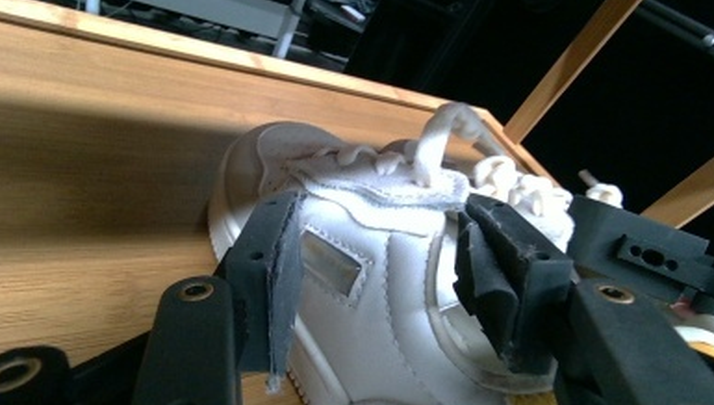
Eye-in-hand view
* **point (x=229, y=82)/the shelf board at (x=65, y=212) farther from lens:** point (x=229, y=82)
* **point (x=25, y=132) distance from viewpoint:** 15 centimetres
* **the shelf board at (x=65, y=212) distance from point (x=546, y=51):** 132 centimetres
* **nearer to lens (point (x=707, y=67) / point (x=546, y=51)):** point (x=707, y=67)
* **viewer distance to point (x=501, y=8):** 128 centimetres
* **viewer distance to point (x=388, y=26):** 142 centimetres
